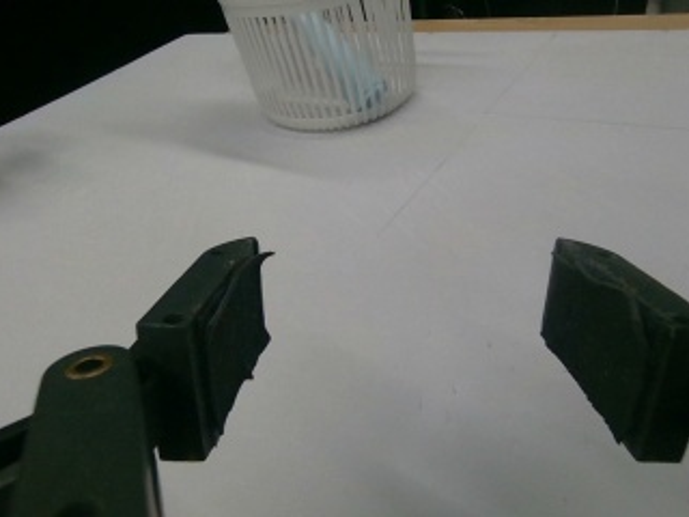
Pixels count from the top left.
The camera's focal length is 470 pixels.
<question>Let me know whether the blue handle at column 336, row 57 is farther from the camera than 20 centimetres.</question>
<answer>Yes.</answer>
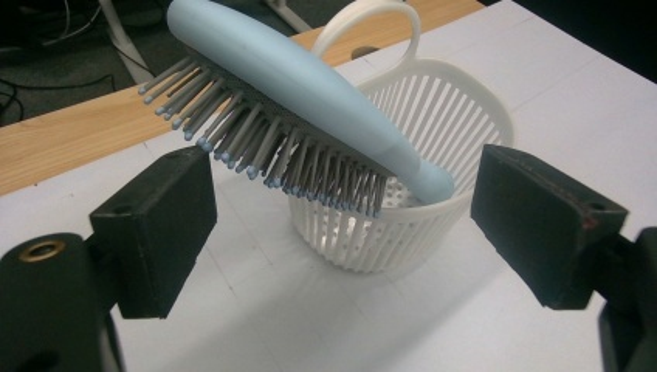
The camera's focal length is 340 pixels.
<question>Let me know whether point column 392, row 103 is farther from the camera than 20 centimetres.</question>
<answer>Yes.</answer>
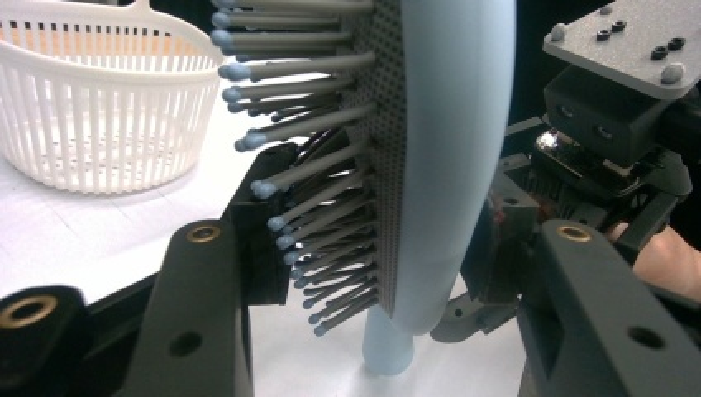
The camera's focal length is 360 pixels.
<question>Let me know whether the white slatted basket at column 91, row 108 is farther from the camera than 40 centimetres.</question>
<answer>No.</answer>
